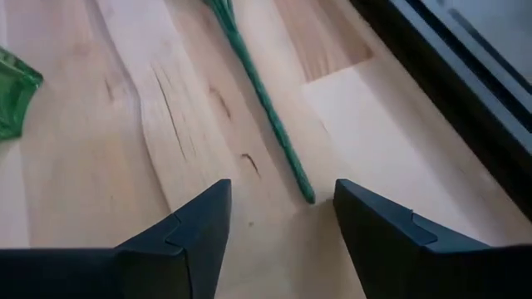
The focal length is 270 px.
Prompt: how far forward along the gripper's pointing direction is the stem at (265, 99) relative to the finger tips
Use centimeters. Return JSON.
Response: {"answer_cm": 3.3}

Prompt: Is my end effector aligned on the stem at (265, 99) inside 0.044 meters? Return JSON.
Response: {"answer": true}

